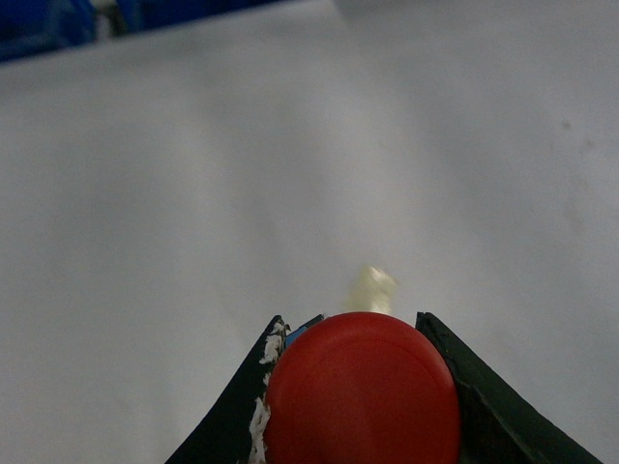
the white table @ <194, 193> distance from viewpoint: 228 millimeters.
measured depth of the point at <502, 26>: 286 millimeters.
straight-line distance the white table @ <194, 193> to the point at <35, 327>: 105 millimeters.
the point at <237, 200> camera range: 225 millimeters.
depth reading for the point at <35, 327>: 197 millimeters.
